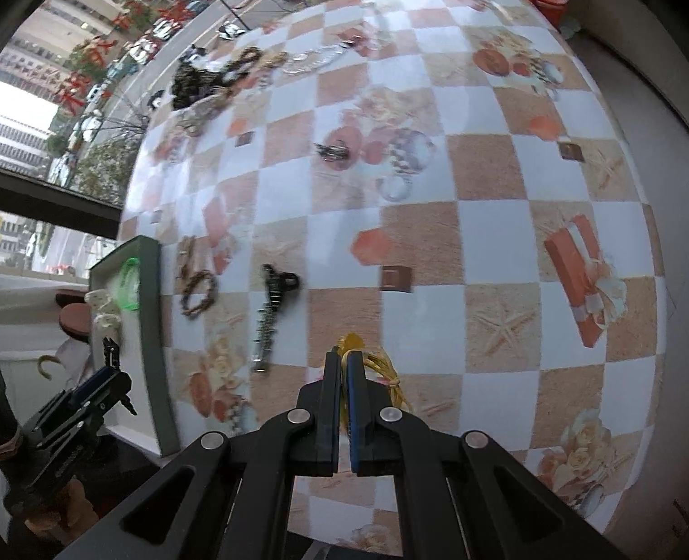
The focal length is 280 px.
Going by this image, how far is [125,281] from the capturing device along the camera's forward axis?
0.33 meters

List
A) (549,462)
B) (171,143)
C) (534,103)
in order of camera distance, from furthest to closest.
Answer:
(171,143) → (534,103) → (549,462)

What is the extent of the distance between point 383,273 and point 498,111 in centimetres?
19.4

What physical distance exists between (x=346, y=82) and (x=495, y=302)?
27.5 centimetres

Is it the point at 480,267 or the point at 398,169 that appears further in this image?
the point at 398,169

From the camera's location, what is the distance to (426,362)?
7.74 inches

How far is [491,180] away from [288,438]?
0.23 m

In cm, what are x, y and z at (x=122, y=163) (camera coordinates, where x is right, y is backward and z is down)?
(-336.9, -297.5, -183.1)

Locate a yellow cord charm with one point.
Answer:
(375,367)

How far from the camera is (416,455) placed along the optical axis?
59 millimetres

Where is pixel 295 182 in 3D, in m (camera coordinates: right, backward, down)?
(-0.047, -0.258, -0.096)

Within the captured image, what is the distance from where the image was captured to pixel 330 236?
0.24m

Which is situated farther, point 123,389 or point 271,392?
point 271,392

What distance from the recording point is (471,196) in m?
0.20

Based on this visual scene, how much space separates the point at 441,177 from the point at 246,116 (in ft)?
0.86

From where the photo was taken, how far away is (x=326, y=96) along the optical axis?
10.39 inches

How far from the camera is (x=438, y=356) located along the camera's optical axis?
19.4 cm

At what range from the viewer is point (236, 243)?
0.27m
